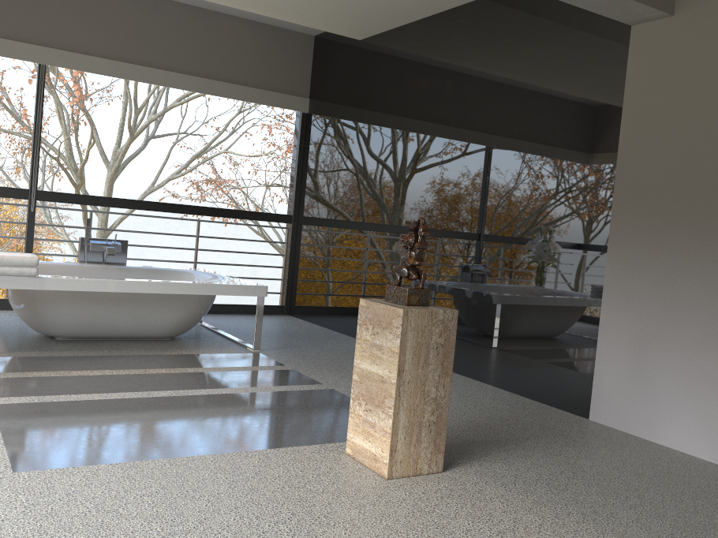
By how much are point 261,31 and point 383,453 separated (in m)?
5.37

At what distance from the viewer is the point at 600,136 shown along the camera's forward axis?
4.21 m

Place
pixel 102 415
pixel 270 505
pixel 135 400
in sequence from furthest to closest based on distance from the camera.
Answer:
pixel 135 400 > pixel 102 415 > pixel 270 505

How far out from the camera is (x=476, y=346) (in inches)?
199

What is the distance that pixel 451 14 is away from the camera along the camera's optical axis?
5.46 metres

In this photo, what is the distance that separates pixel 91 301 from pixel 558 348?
316 centimetres

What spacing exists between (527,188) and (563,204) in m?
0.34

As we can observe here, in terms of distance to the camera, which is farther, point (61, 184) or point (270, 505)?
point (61, 184)

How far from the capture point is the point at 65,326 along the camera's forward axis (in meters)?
4.89

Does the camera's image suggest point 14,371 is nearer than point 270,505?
No

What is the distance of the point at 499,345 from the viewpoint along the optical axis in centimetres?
485

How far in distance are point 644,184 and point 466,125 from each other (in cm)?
164

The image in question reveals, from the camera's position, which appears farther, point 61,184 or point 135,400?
point 61,184

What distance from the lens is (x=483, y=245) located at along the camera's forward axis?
503cm

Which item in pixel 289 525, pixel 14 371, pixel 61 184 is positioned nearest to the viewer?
pixel 289 525

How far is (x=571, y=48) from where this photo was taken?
4428 mm

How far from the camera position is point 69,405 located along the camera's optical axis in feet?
11.3

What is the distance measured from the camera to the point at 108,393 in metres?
3.73

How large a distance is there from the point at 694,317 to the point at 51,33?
18.2 feet

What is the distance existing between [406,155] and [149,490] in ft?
13.0

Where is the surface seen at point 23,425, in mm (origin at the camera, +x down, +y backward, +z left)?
(691, -3066, 1483)

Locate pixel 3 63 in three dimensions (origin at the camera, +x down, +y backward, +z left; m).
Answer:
(-2.27, -7.58, 3.92)

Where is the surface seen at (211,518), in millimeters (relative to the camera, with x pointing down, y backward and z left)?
(827, -2319, 487)
